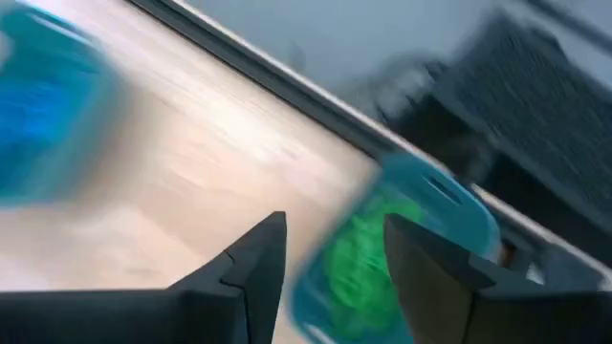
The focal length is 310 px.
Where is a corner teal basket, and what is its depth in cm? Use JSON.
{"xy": [58, 77], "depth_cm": 23.1}
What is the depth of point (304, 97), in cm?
27.7
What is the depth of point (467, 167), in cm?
25.7
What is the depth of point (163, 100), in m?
0.283
